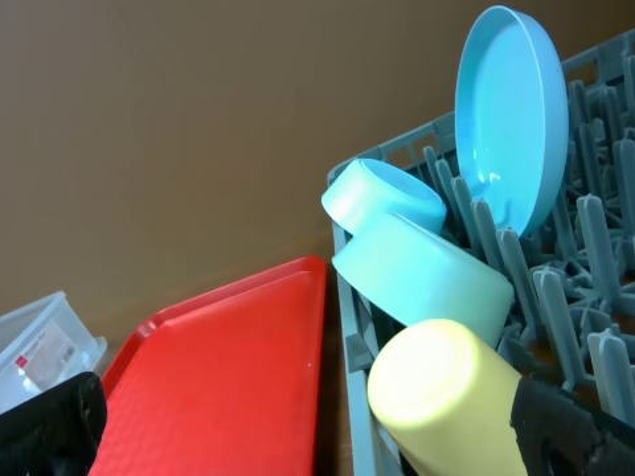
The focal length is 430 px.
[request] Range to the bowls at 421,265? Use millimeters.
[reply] 234 mm.
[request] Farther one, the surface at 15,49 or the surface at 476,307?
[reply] The surface at 15,49.
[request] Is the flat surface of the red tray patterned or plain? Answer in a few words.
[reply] Plain, no pattern
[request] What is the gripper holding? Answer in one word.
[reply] Nothing
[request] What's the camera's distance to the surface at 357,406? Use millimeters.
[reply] 201 mm.
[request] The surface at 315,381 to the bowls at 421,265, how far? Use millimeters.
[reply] 165 mm.
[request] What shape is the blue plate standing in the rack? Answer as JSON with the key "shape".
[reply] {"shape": "round"}
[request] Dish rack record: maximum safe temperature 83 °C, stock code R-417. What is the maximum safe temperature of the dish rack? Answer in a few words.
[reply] 83 °C
